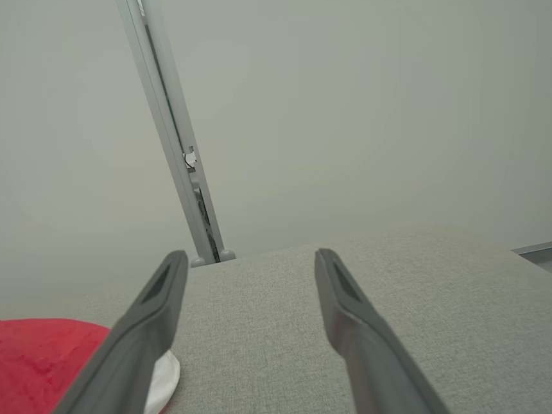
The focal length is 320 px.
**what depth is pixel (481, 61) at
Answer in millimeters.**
about 698 mm

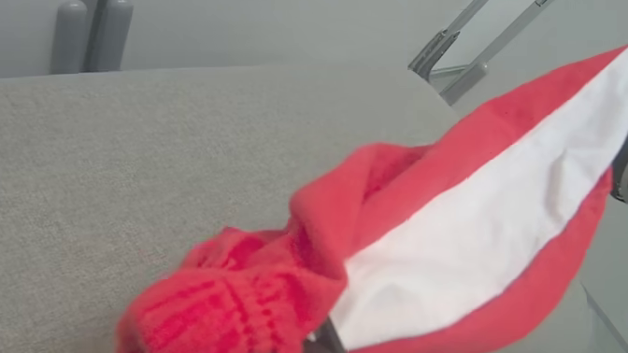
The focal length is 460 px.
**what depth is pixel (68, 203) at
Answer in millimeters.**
about 304 mm

